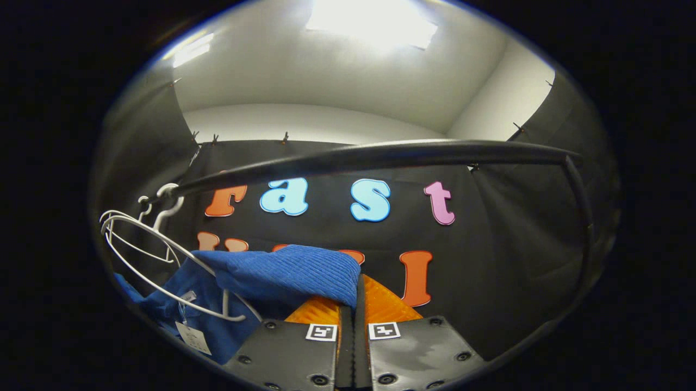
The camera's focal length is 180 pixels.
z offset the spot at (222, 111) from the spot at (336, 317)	135.7 centimetres
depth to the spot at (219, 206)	64.5 centimetres
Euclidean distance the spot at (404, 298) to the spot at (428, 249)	27.3 centimetres
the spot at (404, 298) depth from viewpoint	58.4 centimetres
